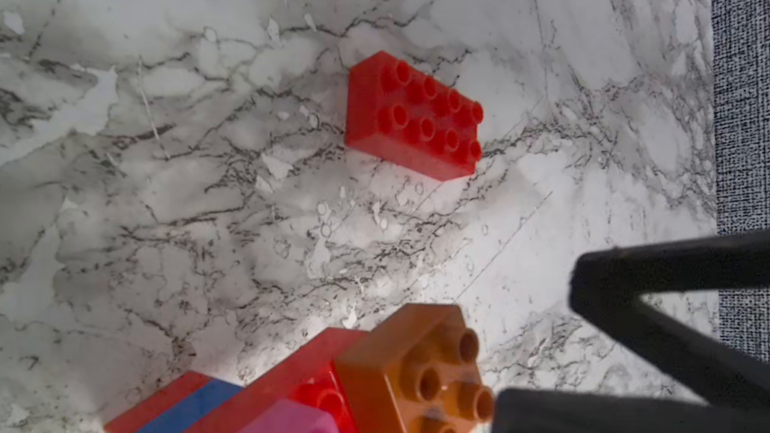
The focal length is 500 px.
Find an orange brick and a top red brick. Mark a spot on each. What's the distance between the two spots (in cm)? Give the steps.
Orange brick: at (407, 374), depth ~ 11.6 cm
Top red brick: at (413, 122), depth ~ 19.5 cm
Gap across the image ~ 8.1 cm
Depth gap = 19.5 - 11.6 = 7.9 cm
Distance = sqrt(gap across the image**2 + depth gap**2) = sqrt(8.1**2 + 7.9**2) = 11.3 cm
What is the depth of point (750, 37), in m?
0.519
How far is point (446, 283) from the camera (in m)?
0.237
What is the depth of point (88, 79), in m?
0.141
